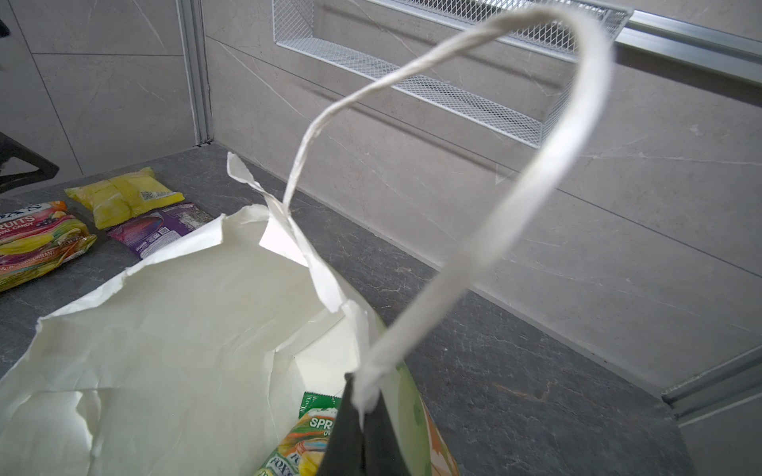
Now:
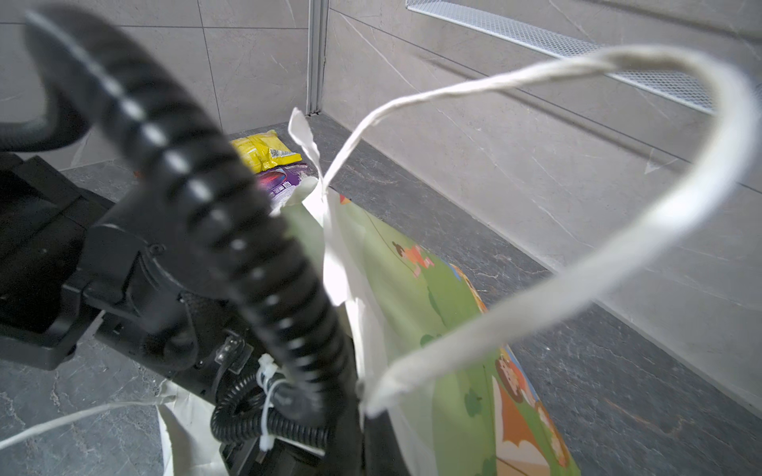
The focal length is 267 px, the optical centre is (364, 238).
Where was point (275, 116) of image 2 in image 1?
[155, 150]
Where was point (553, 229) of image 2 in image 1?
[441, 236]
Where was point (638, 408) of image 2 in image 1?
[518, 383]
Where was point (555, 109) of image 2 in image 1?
[424, 134]
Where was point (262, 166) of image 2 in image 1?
[131, 211]
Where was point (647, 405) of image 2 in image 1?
[524, 378]
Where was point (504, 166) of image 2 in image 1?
[394, 185]
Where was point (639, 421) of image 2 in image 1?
[519, 394]
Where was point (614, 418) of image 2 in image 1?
[501, 399]
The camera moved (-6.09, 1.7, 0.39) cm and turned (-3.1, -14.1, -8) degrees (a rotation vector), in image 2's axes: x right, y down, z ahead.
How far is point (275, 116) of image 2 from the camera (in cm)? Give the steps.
Same point in image 1: (155, 150)
Lens distortion: small, but non-square pixels can throw off triangulation
Depth by eye ≈ 77.3 cm
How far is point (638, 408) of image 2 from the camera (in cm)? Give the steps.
Same point in image 1: (518, 383)
Lens distortion: small, but non-square pixels can throw off triangulation
Depth by eye ≈ 35.2 cm
